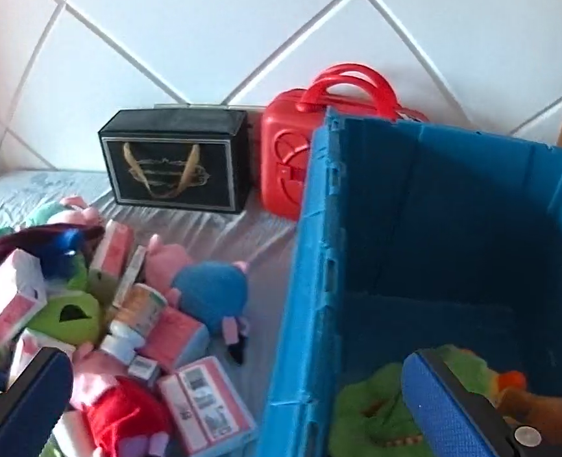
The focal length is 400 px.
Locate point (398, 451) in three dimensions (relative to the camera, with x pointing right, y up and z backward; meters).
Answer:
(0.136, -0.247, -0.382)

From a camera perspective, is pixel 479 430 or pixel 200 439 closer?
pixel 479 430

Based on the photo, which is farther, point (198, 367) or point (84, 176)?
point (84, 176)

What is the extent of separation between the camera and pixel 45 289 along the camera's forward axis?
47.9 centimetres

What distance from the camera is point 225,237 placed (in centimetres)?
74.6

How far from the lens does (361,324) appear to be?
59.5cm

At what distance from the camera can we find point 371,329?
0.589m

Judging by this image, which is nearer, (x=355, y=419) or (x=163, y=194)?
(x=355, y=419)

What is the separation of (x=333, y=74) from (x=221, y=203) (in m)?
0.337

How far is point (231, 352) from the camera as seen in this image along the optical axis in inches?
21.24

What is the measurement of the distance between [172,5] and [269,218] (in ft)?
1.533

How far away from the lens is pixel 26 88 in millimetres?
805

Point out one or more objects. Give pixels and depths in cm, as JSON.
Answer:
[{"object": "blue bin", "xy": [474, 245], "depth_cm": 55.6}, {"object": "green plush toy", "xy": [383, 433], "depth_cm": 41.3}]

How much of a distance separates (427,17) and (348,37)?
6.20 inches

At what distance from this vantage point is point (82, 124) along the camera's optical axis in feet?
2.822

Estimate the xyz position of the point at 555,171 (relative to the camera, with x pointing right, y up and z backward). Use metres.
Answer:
(0.399, 0.080, -0.471)

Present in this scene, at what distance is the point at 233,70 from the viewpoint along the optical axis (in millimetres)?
744

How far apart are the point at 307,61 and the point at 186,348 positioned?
1.810ft
